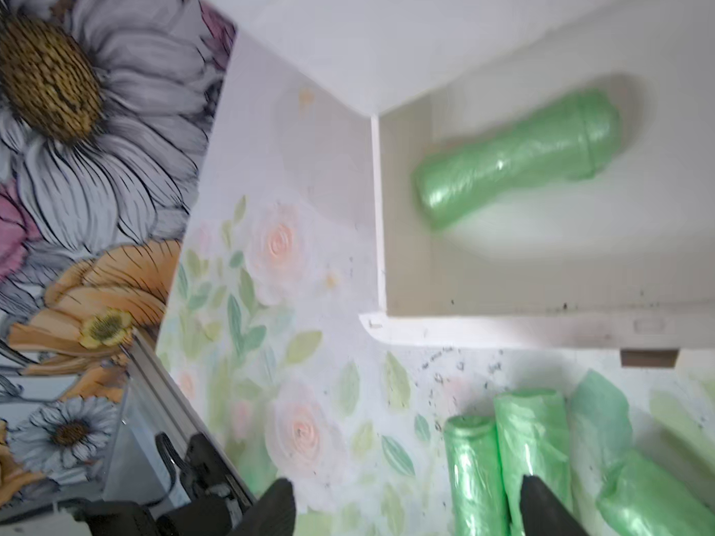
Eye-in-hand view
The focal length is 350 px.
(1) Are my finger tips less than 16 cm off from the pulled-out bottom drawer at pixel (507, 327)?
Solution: Yep
